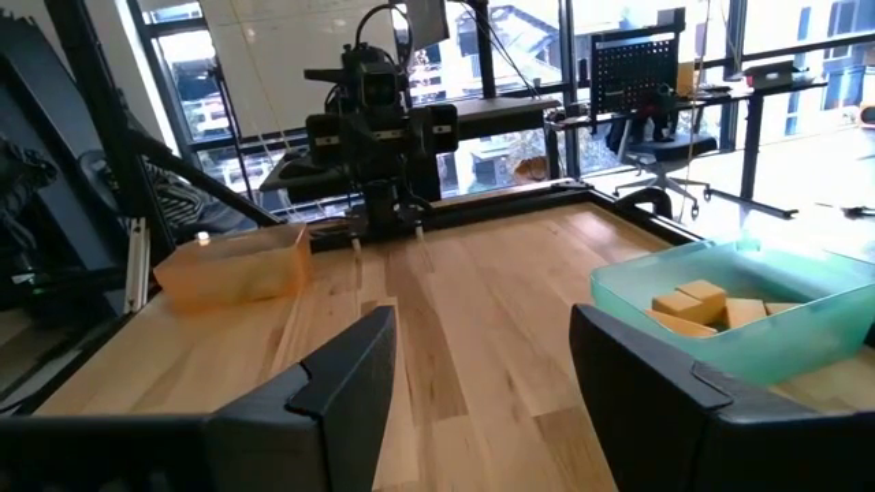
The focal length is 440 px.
The approach depth from the fingertips to the plain tan block at (745, 309) is about 9.5 inches.
For the jaws to reach the teal bin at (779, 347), they need to travel 8.7 inches to the right, 4.6 inches down and 6.5 inches forward.
Aligning the TCP with the plain tan block at (745, 309) requires a shift to the right.
